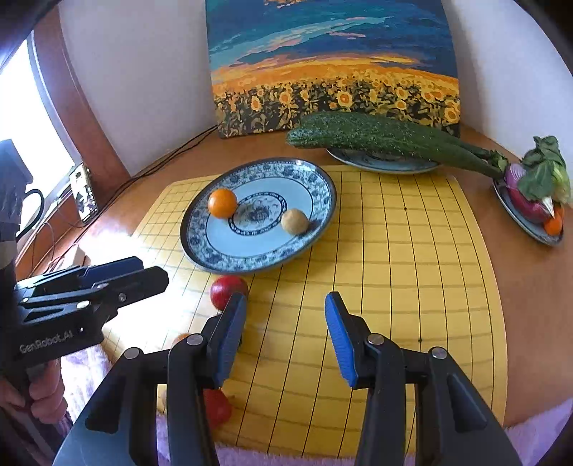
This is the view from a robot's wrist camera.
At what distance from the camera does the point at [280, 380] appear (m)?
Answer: Approximately 0.134 m.
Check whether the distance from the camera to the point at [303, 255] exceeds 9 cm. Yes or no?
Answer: yes
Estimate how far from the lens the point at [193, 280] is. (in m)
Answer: It's about 0.205 m away.
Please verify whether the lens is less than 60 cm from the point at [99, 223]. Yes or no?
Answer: yes
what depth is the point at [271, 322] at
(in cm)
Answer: Around 16.4 cm.
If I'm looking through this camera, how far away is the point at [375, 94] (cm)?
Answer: Around 29.5 cm.
